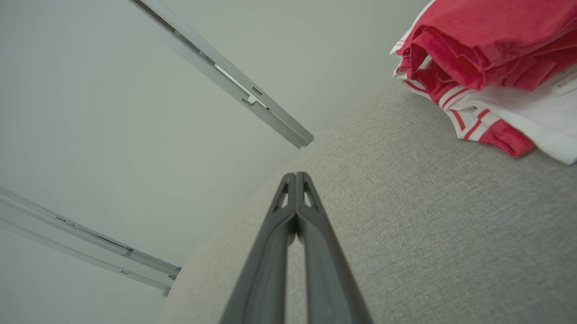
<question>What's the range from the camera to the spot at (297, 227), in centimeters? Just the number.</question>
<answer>8.0</answer>
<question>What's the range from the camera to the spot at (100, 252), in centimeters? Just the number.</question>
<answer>103.5</answer>
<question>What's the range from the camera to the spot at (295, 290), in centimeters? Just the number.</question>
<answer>24.1</answer>
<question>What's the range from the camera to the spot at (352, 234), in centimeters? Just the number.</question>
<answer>22.7</answer>
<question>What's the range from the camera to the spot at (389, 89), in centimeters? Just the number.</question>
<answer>34.2</answer>
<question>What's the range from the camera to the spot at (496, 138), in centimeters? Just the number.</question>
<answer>16.8</answer>
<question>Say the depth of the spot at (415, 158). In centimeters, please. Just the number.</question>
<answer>22.4</answer>
